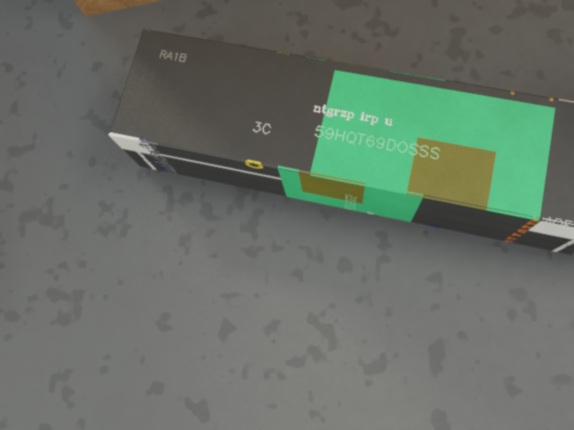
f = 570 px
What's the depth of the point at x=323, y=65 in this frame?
8.1 in
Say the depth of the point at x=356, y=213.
8.9 in
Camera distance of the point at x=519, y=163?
7.5 in
